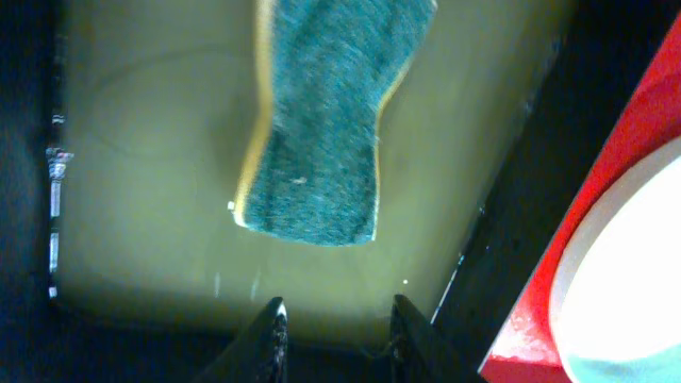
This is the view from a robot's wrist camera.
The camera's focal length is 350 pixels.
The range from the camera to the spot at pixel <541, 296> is 0.196 m.
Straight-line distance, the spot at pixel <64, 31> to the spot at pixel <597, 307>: 0.290 m.
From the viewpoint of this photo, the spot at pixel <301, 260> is 0.161 m away.
